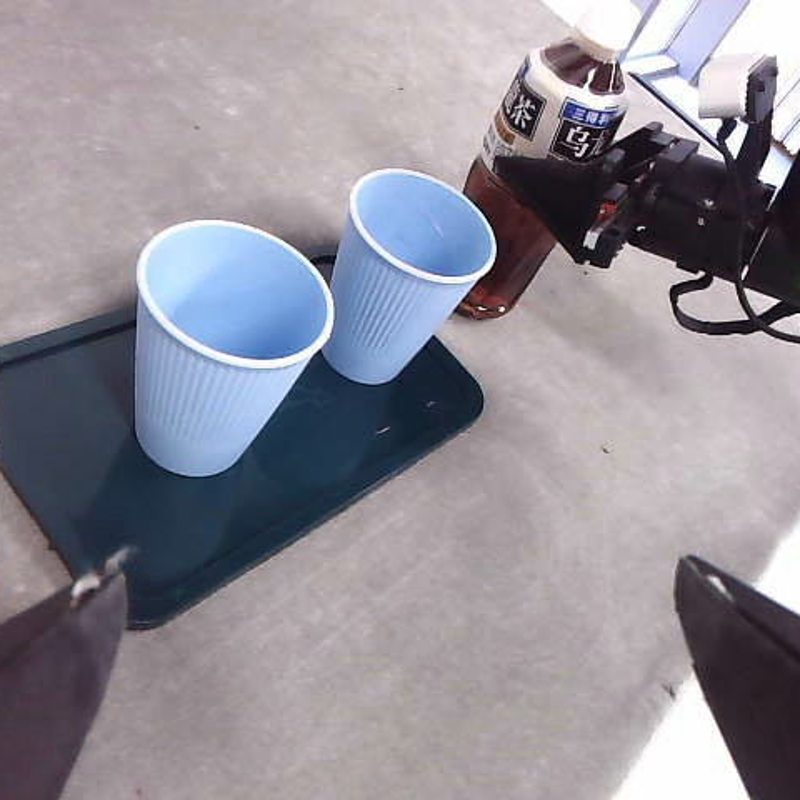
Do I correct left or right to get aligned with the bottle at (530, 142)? Right
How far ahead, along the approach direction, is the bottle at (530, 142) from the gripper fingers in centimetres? About 35.8 cm
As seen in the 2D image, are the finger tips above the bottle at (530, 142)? No
